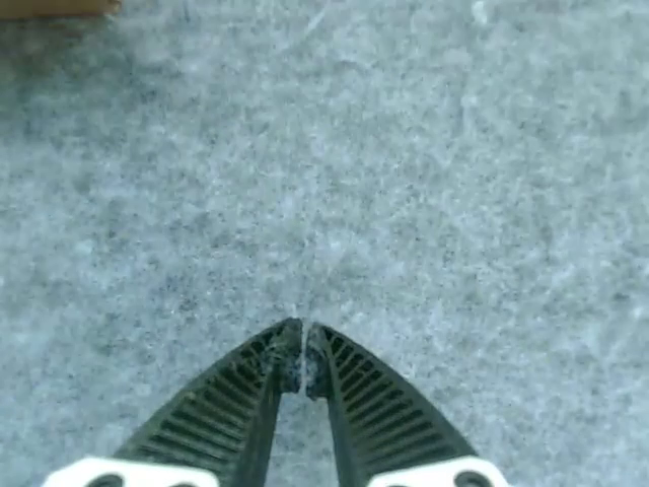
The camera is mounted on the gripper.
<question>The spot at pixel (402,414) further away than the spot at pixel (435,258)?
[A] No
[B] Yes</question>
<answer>[A] No</answer>
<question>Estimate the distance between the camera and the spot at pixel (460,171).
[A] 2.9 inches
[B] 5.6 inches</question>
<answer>[B] 5.6 inches</answer>
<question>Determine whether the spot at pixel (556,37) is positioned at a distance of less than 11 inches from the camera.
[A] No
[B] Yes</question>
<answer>[B] Yes</answer>
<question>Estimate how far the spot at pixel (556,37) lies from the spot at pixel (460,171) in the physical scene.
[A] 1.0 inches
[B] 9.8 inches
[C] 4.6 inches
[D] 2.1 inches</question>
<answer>[D] 2.1 inches</answer>
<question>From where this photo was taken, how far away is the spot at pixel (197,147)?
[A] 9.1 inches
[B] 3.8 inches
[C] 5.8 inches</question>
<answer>[C] 5.8 inches</answer>
